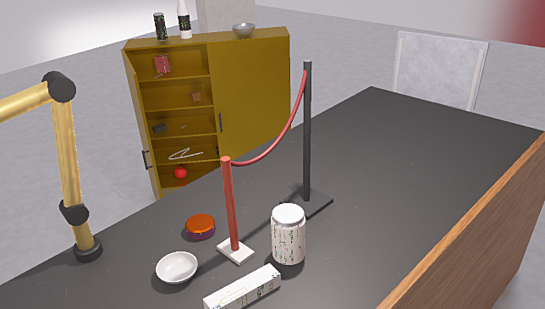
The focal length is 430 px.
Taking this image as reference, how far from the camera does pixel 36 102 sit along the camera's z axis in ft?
2.981

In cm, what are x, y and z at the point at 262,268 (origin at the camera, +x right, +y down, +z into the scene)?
(-2.5, 27.9, 104.1)

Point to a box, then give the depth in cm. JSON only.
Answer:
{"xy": [241, 292], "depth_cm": 97.8}

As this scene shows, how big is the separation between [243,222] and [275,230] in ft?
0.728

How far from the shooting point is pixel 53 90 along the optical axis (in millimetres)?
913

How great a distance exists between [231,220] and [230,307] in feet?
0.704

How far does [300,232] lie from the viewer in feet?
3.461

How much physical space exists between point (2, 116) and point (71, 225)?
0.337m

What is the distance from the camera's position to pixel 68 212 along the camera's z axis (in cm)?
103.8

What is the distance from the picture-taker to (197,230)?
117.6 centimetres

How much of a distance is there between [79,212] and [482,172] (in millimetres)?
1230

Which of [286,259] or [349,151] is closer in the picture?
[286,259]

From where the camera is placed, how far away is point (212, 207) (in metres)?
1.321

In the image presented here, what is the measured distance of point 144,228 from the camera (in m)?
1.246

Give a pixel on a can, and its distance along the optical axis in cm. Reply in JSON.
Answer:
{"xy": [200, 227], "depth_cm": 118.8}

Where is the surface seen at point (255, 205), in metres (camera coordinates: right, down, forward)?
(-0.052, 0.158, 1.325)

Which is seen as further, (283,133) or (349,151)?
(349,151)

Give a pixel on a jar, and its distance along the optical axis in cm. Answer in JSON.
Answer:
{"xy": [288, 234], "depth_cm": 104.3}

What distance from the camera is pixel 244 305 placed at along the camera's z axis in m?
0.989

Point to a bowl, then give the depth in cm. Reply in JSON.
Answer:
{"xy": [177, 267], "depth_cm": 109.8}
